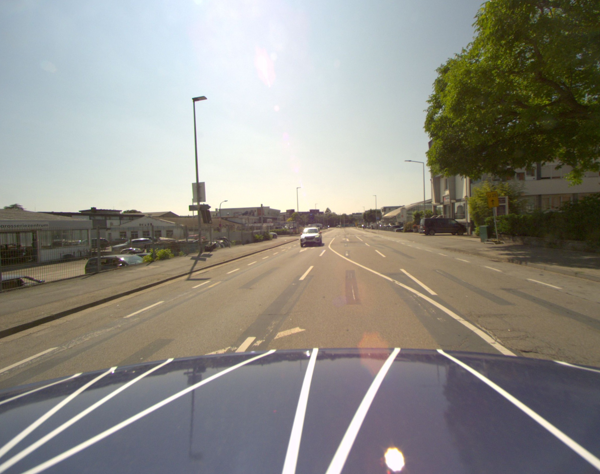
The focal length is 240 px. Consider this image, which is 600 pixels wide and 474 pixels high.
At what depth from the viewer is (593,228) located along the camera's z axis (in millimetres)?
8230

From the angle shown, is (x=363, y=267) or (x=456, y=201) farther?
(x=456, y=201)

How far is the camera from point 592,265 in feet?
23.6

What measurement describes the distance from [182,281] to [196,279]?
1.79ft

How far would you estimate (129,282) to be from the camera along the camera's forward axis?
8.31 meters

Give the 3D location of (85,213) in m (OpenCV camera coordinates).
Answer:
(-52.17, -5.85, 62.85)

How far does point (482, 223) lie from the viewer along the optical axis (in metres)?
23.7

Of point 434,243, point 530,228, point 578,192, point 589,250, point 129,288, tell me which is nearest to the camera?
point 129,288

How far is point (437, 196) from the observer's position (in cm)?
3314

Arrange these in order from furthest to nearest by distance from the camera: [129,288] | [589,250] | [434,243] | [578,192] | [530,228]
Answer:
[578,192], [434,243], [530,228], [589,250], [129,288]

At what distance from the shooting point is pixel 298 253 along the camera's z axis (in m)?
15.3

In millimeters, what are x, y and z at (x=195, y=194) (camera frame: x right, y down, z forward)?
(-6205, -2570, 14842)

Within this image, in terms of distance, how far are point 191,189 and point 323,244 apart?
11000mm

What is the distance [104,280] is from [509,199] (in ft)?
98.7

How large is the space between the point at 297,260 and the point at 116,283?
686cm

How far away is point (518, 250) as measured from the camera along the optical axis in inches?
433

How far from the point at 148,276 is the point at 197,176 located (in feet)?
24.1

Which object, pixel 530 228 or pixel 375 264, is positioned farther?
pixel 530 228

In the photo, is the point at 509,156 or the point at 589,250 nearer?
the point at 589,250

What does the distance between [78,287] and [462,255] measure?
619 inches

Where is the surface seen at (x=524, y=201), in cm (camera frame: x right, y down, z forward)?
(2048, -317, 2045)

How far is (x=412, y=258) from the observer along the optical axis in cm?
1094

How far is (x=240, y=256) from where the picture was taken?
1426 cm
